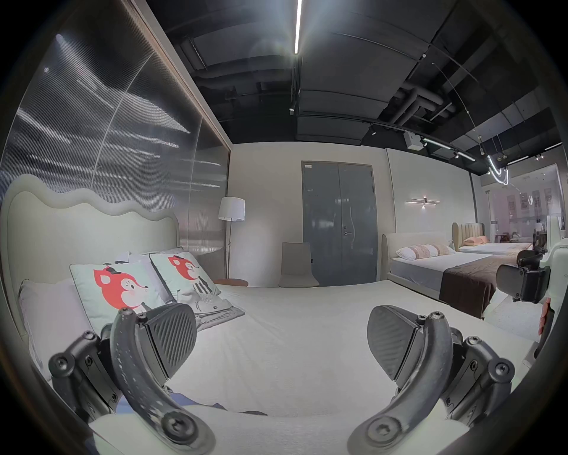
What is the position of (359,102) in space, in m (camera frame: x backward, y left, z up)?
(-1.812, -1.074, 1.773)

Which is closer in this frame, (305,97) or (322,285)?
(305,97)

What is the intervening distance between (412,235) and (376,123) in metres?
2.184

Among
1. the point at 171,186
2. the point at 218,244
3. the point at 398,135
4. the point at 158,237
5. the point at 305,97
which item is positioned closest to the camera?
the point at 158,237

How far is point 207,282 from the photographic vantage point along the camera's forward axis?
1.021 metres

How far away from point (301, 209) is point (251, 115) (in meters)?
2.318

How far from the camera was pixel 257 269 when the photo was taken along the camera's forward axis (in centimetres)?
286.6

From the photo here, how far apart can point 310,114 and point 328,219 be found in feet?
5.897

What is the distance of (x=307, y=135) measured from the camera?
2859mm

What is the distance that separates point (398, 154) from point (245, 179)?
330.9cm

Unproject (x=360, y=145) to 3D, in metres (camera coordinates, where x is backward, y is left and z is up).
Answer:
(-2.965, -1.551, 1.683)

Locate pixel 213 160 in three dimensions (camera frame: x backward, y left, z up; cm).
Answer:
(-232.1, 109.8, 102.0)

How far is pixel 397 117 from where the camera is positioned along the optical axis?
253.5 centimetres

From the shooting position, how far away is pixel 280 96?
277.4cm

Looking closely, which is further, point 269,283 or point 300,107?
point 269,283

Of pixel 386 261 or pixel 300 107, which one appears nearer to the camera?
pixel 300 107

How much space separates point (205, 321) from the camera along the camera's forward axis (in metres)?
0.661

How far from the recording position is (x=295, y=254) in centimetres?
212.9

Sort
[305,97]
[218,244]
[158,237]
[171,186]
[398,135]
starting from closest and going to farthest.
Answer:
[158,237], [171,186], [305,97], [218,244], [398,135]

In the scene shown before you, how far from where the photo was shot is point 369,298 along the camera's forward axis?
976 millimetres

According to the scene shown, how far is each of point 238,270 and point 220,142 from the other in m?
2.291

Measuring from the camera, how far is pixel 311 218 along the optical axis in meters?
2.933

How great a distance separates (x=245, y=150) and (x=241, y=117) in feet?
2.952
